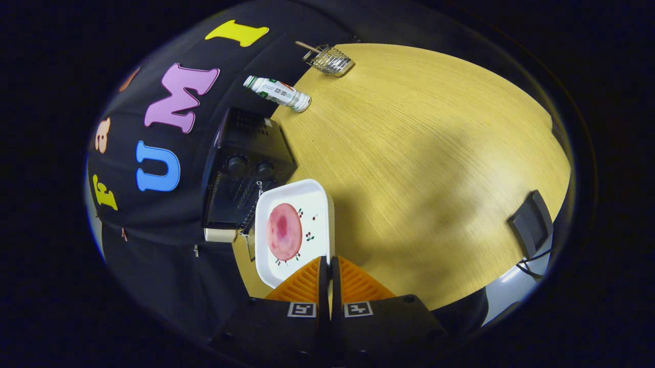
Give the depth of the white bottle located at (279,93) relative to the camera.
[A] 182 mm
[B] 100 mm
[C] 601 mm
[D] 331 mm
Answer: D
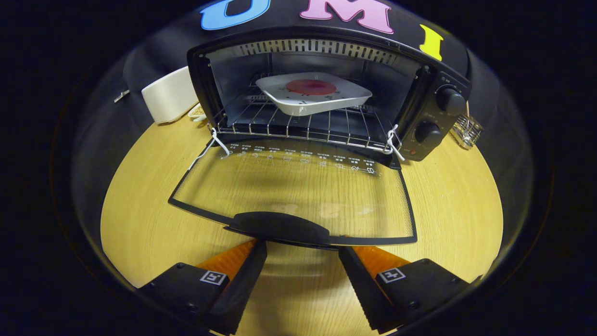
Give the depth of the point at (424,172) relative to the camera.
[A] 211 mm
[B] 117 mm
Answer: A
